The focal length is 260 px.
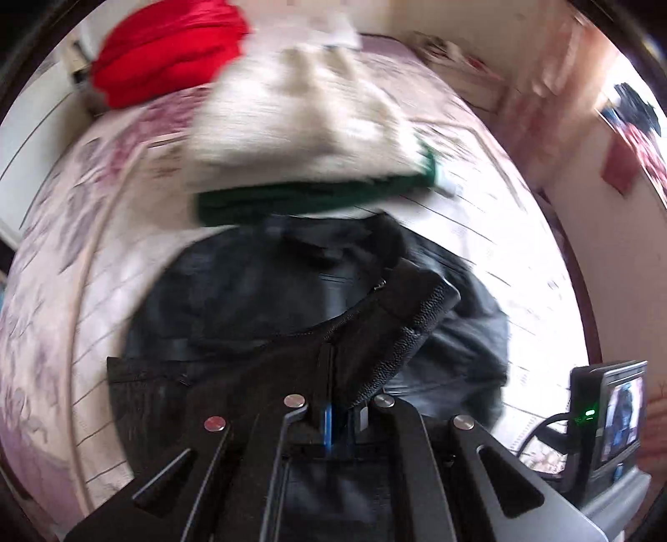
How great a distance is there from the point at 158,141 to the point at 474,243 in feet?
2.164

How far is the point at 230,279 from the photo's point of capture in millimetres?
285

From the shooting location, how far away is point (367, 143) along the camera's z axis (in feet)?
0.841

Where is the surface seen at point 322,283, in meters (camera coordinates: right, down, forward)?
(-0.013, 0.001, 0.291)

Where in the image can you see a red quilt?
(167,46)

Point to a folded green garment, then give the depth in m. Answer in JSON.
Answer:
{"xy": [292, 200], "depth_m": 0.323}

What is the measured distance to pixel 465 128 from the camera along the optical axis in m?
0.466

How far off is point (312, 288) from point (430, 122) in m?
0.455

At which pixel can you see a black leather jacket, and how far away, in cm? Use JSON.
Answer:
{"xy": [259, 300], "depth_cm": 27.7}

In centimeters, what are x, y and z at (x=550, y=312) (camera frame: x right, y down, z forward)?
(34.7, 4.6, 29.8)

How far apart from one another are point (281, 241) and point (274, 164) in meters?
0.096

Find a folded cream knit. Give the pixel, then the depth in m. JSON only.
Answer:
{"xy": [300, 121], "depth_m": 0.225}

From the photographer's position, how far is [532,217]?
377 mm

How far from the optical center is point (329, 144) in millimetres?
231

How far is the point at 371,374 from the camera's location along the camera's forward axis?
0.082m

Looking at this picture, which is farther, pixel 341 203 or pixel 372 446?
pixel 341 203

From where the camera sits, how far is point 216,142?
218mm

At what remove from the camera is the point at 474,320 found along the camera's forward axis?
260mm

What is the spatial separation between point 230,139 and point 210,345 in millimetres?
220

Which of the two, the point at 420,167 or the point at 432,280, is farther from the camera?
the point at 420,167

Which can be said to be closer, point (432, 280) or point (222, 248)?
point (432, 280)
